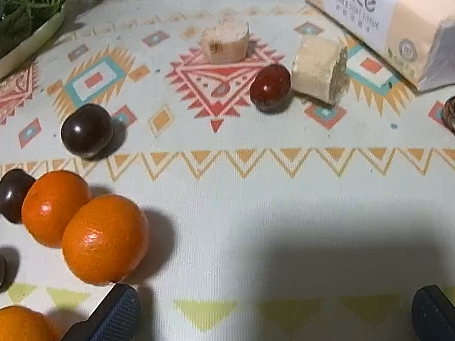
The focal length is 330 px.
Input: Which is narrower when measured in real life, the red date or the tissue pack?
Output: the red date
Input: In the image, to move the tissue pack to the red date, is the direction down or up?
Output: down
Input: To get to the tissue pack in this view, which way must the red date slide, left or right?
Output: right
